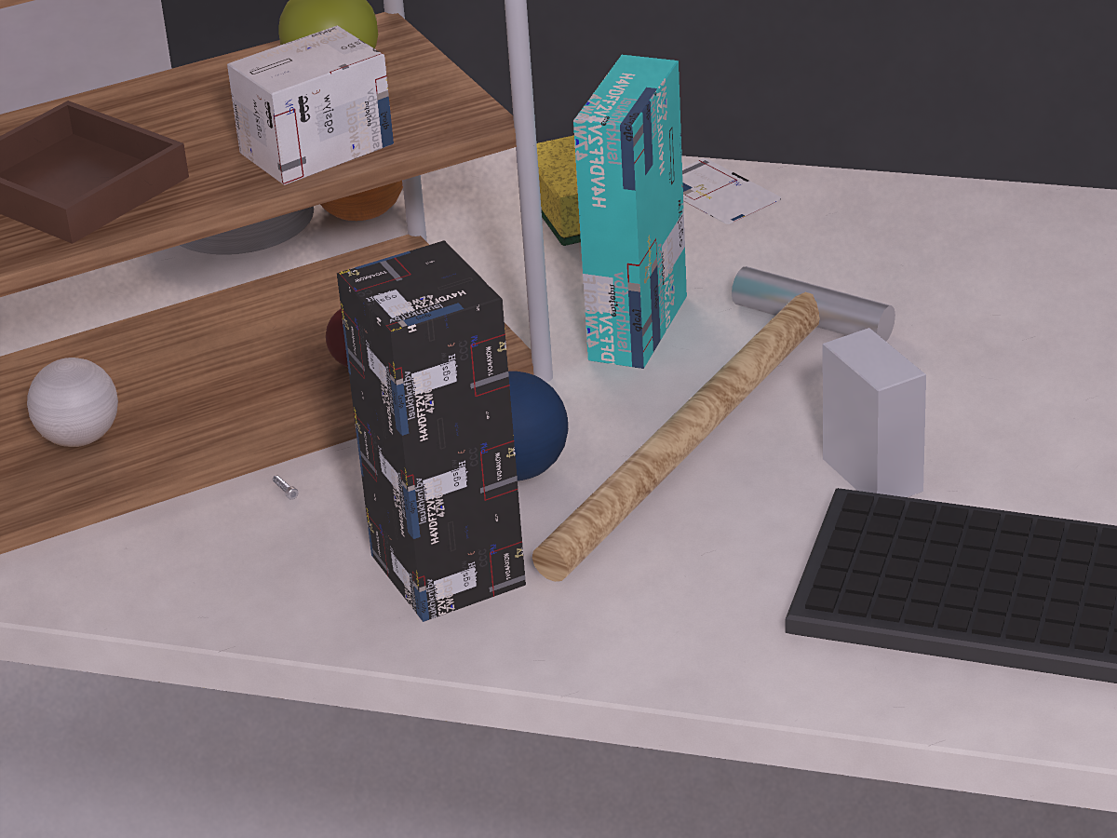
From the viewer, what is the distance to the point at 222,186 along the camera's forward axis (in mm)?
1578

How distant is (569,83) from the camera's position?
2210mm

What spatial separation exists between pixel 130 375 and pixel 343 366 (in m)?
0.142

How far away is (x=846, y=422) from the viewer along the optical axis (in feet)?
5.192

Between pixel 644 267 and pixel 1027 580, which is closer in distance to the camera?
pixel 1027 580

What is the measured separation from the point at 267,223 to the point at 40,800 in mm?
766

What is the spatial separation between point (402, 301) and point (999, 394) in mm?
446

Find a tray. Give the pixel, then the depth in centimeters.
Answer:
(83, 170), 159.9 centimeters

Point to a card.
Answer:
[722,192]

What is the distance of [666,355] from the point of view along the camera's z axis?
1738mm

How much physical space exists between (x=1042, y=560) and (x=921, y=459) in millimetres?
111

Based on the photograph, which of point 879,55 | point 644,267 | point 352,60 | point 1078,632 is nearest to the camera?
point 1078,632

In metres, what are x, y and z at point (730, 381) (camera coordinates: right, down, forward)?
(0.110, -0.024, 1.664)

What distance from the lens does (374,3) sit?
7.273 feet

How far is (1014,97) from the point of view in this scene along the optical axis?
6.917 ft

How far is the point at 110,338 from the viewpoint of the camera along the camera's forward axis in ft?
5.815

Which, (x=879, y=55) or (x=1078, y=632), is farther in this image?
(x=879, y=55)

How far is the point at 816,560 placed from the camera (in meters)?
1.520

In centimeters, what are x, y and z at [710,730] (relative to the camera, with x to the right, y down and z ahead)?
(8.4, 17.1, 143.7)
